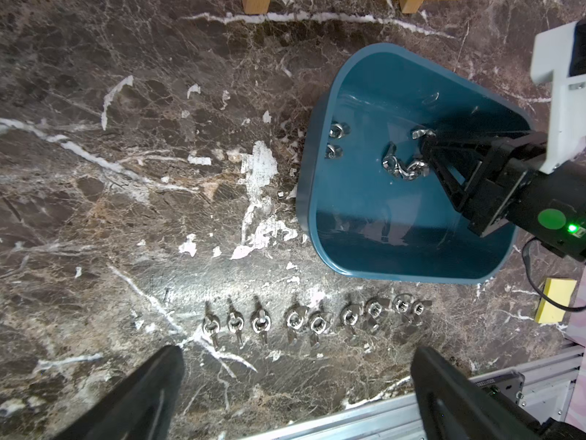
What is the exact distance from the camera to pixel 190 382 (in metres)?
0.239

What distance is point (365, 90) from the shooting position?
23.0 cm

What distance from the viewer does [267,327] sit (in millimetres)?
249

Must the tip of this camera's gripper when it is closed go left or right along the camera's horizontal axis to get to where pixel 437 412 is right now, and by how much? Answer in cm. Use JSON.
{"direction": "right", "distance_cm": 4.5}

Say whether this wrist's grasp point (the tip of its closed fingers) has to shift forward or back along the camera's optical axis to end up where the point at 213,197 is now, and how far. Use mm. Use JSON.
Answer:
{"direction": "forward", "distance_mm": 121}

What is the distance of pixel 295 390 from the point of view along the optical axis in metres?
0.281

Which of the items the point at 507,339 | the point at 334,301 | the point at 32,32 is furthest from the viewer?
the point at 507,339

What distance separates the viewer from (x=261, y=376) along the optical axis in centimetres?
26.4

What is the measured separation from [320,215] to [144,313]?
0.583 feet

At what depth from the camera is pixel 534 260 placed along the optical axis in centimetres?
39.6

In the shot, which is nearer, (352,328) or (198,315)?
(198,315)

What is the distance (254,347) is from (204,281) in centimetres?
8.7

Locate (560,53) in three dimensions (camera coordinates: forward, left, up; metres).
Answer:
(0.161, -0.178, 0.104)

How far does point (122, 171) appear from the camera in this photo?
19.1 cm

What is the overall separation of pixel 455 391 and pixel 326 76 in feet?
0.774

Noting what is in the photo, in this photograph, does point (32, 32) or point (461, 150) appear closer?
point (32, 32)

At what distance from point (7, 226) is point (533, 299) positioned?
2.201 ft

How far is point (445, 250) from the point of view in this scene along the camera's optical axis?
305 millimetres

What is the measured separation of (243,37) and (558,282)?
59.6 centimetres

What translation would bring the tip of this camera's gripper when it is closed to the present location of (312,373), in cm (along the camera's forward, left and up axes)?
(19.0, -2.1, -11.6)

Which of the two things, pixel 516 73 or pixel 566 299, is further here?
pixel 566 299

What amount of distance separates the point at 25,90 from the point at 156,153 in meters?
0.083

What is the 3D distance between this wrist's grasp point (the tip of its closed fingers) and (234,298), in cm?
15.6

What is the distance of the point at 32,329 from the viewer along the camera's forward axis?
0.620 feet

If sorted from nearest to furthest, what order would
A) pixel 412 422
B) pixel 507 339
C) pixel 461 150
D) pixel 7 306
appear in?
pixel 7 306 → pixel 461 150 → pixel 412 422 → pixel 507 339

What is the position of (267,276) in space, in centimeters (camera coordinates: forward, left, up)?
(24.6, 2.6, -5.2)

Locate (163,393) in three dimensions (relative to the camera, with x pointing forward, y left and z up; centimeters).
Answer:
(8.4, 4.4, -5.5)
